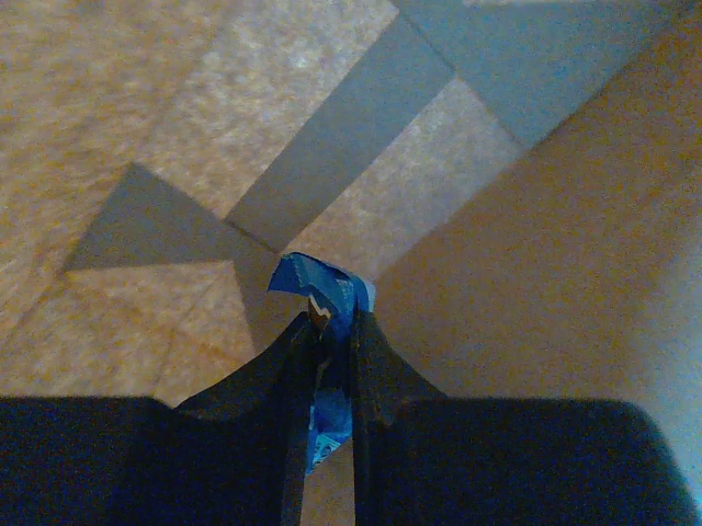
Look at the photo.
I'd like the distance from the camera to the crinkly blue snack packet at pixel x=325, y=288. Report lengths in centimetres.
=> about 13.6 cm
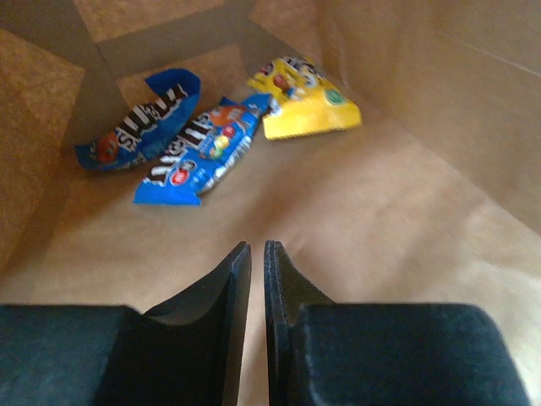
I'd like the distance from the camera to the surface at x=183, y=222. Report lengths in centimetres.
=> about 21.9 cm
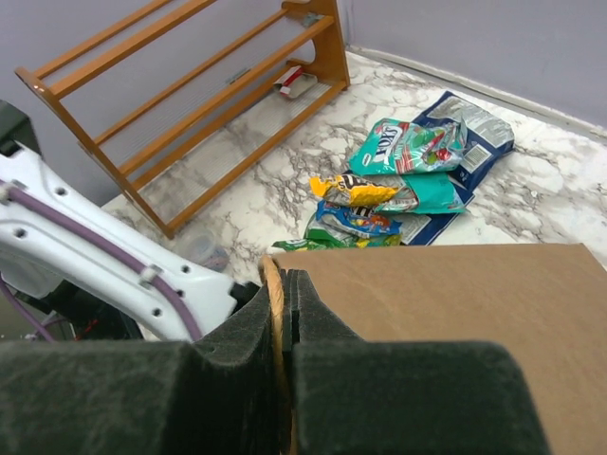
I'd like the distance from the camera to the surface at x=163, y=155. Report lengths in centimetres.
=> about 77.7 cm
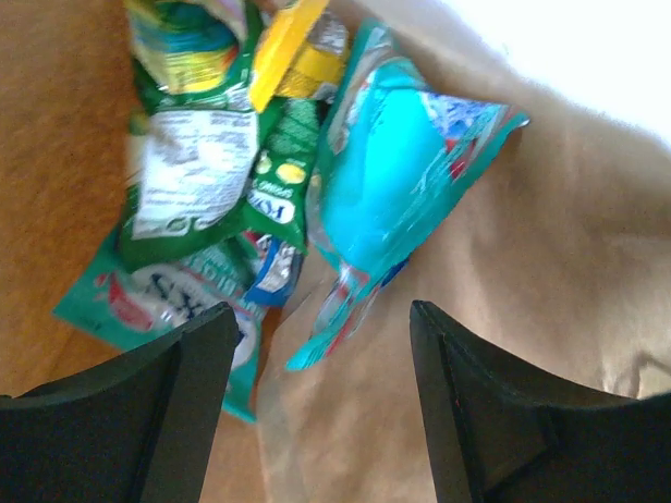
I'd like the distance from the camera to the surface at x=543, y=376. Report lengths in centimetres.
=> about 8.1 cm
